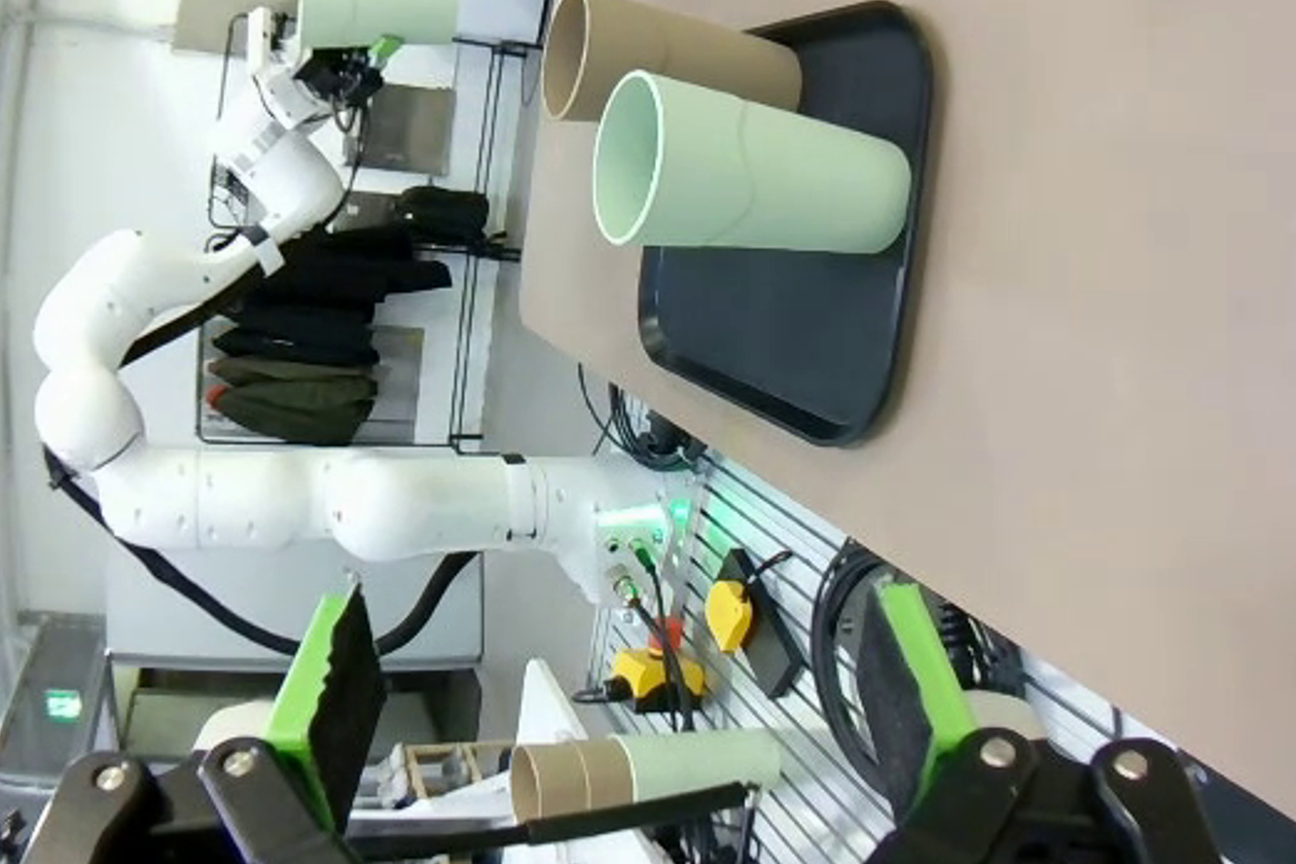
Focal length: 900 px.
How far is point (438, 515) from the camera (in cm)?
94.8
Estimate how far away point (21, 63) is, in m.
3.369
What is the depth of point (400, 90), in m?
4.057
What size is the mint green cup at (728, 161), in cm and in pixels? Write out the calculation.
Physical span ≈ 17.3 cm
Endpoints: (594, 157), (909, 167)
Span in pixels = √((909 − 594)² + (167 − 157)²) = 315 px
